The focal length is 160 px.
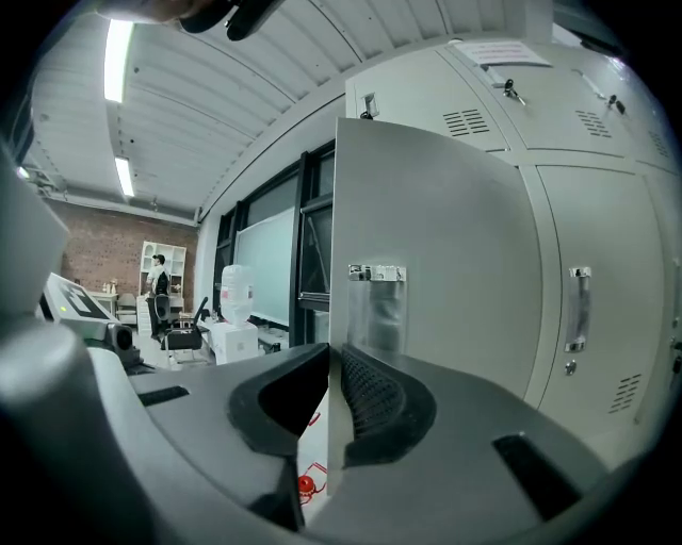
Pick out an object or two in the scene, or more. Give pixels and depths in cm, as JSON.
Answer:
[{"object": "small chrome handle", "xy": [375, 274], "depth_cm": 11.9}]

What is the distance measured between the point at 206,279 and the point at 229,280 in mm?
2429

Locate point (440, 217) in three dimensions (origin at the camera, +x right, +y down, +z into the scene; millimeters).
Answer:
(93, -44, 128)

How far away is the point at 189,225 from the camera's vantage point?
297.4 cm

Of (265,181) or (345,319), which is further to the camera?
(265,181)

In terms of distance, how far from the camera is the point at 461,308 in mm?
124

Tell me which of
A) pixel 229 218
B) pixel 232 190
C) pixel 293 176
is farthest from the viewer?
pixel 229 218

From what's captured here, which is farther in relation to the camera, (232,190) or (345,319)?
(232,190)

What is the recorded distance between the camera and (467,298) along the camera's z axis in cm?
12.4

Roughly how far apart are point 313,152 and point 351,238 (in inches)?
73.98

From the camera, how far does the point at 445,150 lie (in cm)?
13.3

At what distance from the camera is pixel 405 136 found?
132 mm

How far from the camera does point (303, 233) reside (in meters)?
1.442

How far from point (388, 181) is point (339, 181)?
4.3 centimetres

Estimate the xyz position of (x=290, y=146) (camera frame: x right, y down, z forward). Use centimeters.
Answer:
(-51.1, -130.6, 147.7)

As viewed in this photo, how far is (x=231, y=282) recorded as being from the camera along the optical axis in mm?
1123

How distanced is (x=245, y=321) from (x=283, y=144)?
5.949 feet

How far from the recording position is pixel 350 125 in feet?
0.429
